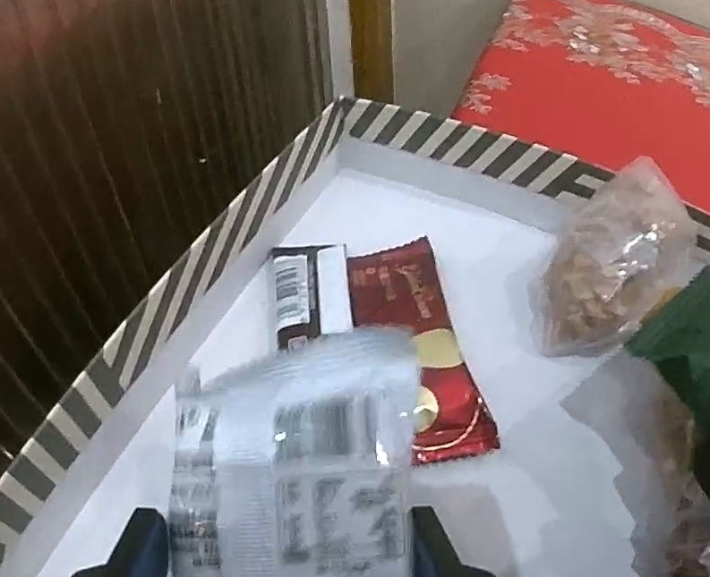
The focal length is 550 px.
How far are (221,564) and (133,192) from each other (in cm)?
31.1

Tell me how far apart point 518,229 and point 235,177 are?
339 mm

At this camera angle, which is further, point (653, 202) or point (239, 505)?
point (653, 202)

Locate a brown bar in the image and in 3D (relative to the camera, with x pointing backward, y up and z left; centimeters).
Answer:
(306,295), at (-17.7, -0.2, 1.6)

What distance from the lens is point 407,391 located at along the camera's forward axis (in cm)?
11.2

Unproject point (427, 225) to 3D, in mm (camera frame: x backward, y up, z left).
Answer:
(-214, 25, -28)

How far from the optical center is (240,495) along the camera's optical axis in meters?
0.10

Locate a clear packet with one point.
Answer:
[297, 523]

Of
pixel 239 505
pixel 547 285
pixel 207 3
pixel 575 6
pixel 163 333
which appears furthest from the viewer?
pixel 575 6

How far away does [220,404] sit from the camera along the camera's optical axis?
110mm

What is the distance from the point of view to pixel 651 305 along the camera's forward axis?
0.518 feet

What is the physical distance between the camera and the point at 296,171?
20.0cm

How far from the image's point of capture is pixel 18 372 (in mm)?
274

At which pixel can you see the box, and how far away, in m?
(109,371), 0.134 m

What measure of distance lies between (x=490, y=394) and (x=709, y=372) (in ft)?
0.23

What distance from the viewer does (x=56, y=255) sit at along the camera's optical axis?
29.2 centimetres

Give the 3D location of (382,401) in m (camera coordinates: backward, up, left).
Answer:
(-0.110, -0.023, -0.006)

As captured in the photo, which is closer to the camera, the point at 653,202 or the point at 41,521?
the point at 41,521

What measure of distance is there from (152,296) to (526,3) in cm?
46.6

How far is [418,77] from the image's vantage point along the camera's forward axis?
70.6cm
